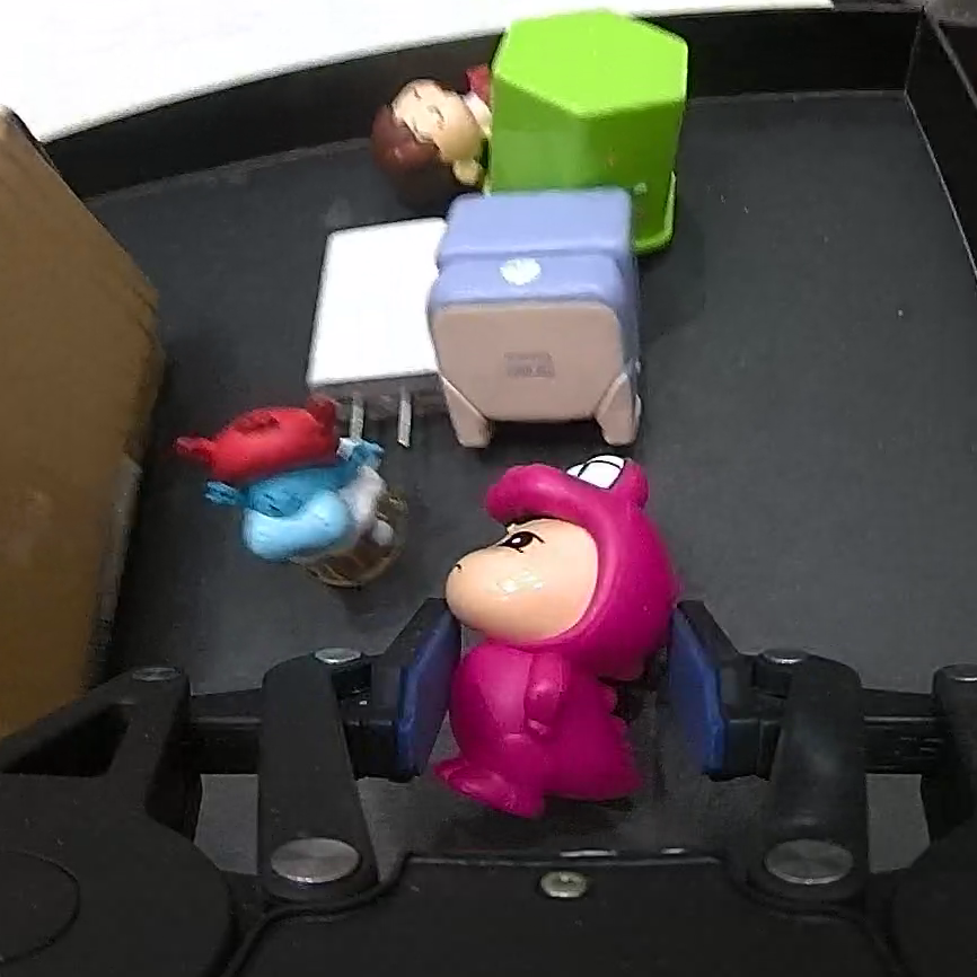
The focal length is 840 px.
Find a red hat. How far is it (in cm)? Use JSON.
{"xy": [273, 441], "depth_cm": 14.8}
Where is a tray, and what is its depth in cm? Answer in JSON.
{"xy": [859, 395], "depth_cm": 19.5}
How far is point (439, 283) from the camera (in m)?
0.17
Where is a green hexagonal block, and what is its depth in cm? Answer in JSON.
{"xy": [588, 119], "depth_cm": 17.7}
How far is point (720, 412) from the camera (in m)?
0.20
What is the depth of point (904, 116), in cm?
23.6
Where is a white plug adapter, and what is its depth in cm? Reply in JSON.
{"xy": [373, 305], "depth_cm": 20.0}
